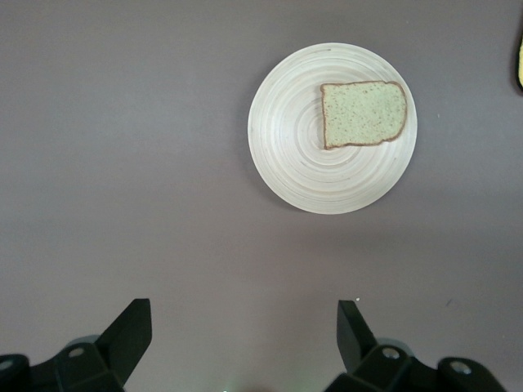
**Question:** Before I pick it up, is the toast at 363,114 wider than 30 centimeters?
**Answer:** Nope.

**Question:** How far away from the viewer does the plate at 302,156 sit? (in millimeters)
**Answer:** Approximately 605 millimeters.

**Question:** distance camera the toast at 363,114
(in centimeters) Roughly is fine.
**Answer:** Somewhere near 57 centimeters.

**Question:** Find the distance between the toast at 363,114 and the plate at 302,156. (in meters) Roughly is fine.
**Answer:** Straight line: 0.13 meters.

